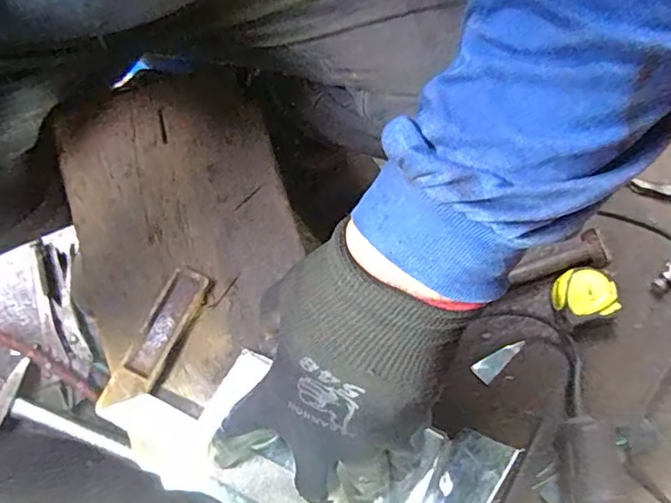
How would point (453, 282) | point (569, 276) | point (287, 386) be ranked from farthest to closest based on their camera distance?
point (569, 276)
point (287, 386)
point (453, 282)

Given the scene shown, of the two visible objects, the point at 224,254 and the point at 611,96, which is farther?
the point at 224,254

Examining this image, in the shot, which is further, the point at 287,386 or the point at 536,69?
the point at 287,386

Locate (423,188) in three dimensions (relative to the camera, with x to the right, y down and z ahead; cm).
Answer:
(3.4, -2.5, 22.1)

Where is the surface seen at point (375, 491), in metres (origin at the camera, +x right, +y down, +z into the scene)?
(0.024, 0.142, 0.328)

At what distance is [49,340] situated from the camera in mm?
682

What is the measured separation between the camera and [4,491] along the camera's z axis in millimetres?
219

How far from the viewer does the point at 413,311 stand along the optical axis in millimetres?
241

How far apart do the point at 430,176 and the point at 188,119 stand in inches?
10.91

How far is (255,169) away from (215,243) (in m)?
0.064

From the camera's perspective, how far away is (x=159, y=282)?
1.328 ft

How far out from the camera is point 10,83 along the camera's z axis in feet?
1.333

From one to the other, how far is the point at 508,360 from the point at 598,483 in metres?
0.157

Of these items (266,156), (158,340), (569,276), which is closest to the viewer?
(158,340)

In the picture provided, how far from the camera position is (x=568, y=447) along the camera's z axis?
0.597 meters

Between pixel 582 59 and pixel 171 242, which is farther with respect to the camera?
pixel 171 242

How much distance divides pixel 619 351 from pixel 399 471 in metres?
0.444

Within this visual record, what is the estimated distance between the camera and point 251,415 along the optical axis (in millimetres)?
321

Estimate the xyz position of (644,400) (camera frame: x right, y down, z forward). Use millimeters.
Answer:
(343, 165, 621)

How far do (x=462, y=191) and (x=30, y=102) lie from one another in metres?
0.358

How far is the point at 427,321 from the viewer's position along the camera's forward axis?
244mm

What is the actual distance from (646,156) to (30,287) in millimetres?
714

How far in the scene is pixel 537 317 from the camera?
0.663 metres
